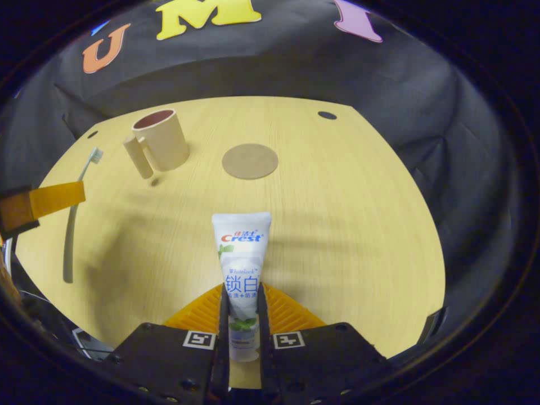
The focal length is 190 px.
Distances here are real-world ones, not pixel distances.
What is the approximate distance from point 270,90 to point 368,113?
1.149ft

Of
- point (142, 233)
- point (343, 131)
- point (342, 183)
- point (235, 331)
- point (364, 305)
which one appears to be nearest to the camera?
point (235, 331)

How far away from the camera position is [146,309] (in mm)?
131

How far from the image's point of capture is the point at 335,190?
9.92 inches

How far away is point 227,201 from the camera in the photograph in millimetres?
230

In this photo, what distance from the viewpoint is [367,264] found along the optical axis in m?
0.186

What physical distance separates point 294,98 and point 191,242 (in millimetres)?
556

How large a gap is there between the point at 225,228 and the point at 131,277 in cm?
14.9

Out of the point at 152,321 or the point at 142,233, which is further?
the point at 142,233

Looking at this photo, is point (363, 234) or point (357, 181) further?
point (357, 181)

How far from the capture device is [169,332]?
5.3 centimetres

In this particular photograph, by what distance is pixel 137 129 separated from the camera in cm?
18.5

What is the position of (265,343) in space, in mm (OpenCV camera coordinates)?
(1, 74, 59)

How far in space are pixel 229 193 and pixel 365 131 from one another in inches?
15.13

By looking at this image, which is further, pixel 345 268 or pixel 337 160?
pixel 337 160

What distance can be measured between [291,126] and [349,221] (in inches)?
10.27

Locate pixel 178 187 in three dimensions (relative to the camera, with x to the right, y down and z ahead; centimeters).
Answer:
(-13.4, -2.7, 24.1)

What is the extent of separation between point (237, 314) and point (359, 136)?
17.19 inches

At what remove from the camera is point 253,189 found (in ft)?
0.801

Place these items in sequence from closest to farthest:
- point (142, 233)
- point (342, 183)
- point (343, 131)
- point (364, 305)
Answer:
point (364, 305) → point (142, 233) → point (342, 183) → point (343, 131)

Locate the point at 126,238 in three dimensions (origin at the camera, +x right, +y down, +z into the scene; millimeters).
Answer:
(-190, 54, 183)

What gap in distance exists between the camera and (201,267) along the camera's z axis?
17.3 centimetres

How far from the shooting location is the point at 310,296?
0.162 meters
